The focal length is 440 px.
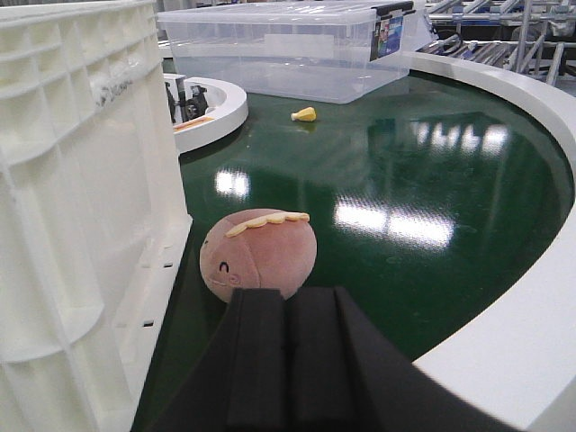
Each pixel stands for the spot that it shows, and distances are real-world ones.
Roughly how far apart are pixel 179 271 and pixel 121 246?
0.330 ft

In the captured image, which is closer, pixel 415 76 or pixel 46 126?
pixel 46 126

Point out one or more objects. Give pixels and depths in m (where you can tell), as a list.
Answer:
- yellow crest (261, 221): 0.331 m
- clear lidded plastic tub (280, 54)

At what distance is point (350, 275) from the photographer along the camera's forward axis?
1.307 feet

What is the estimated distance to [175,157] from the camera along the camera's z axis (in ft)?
1.435

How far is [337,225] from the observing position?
48.1cm

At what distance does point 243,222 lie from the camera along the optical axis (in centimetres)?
34.1

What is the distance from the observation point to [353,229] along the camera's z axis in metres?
0.474

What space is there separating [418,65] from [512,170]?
68.0 centimetres

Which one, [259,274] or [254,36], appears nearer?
[259,274]

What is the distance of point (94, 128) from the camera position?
0.842 feet

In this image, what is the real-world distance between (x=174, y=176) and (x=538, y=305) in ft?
1.068

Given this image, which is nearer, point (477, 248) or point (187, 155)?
point (477, 248)

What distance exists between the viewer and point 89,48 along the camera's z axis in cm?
24.3

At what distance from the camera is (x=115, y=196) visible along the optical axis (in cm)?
30.3

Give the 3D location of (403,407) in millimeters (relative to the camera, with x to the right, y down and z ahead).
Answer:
(18, 31, 69)

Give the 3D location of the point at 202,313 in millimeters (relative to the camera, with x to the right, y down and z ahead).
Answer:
(-68, 89, 356)

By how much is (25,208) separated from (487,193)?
48.8 centimetres
